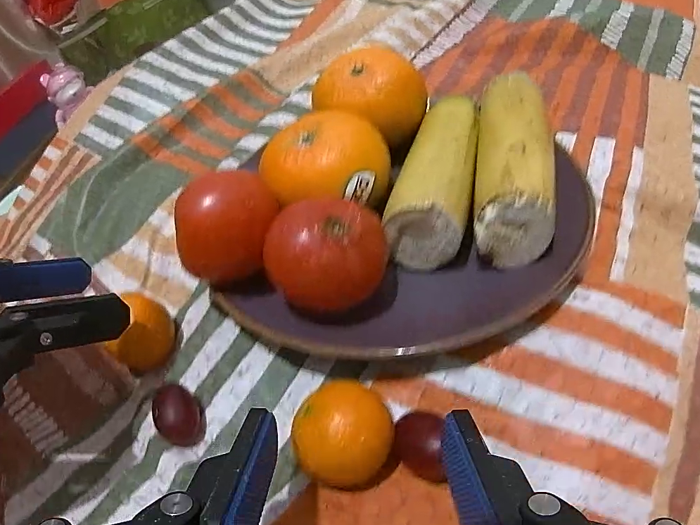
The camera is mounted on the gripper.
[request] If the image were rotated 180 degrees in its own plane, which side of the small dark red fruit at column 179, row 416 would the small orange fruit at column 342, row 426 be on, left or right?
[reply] left
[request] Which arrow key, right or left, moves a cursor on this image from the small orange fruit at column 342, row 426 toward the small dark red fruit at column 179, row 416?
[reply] left
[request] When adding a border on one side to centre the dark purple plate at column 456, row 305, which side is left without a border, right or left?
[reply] left
